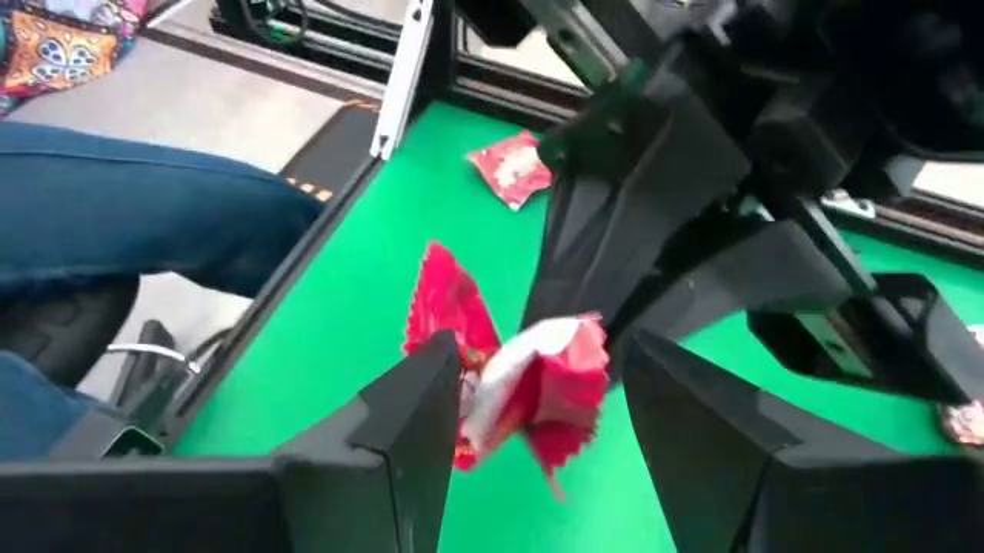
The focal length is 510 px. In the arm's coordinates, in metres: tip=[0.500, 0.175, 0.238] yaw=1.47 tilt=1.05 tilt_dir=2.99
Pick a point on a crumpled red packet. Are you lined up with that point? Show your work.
Crumpled red packet: pixel (537, 383)
Going straight down, the gripper lands at: (538, 362)
Offset right in the picture ~ -0.001 m
Offset up in the picture ~ -0.006 m
Picture right, in the arm's axes = (cos(yaw), sin(yaw)) = (cos(1.47), sin(1.47)) = (0.101, 0.995)
Picture up, in the arm's axes = (-sin(yaw), cos(yaw)) = (-0.995, 0.101)
Move = offset right * picture right + offset up * picture up = -0.001 * (0.101, 0.995) + (-0.006) * (-0.995, 0.101) = (0.006, -0.002) m
New position = tip + move = (0.500, 0.175) + (0.006, -0.002) = (0.506, 0.173) m
Length of the move = sqrt(0.006**2 + (-0.002)**2) = 0.006 m
Lined up (within 0.02 m)? 0.006 < 0.02, so yes
